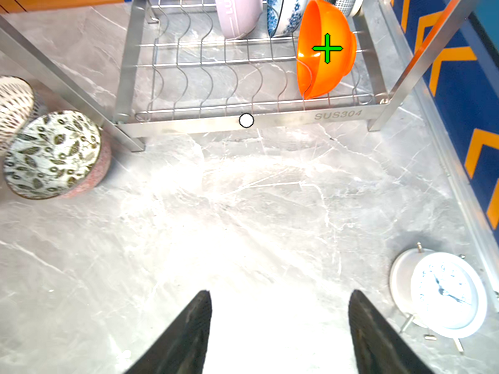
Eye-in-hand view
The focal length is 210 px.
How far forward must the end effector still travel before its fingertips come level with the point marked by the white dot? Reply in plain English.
Around 22.5 cm to go.
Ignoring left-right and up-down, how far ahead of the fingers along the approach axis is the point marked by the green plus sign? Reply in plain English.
Estimated 22.0 cm.
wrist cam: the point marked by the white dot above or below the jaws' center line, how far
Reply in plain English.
3.2 cm up.
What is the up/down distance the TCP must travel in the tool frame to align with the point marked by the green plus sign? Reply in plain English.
Shift 10.9 cm up to line up.
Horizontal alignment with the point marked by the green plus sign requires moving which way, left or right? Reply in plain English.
For the point marked by the green plus sign, it's right.
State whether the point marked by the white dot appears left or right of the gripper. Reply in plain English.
Left for the point marked by the white dot.
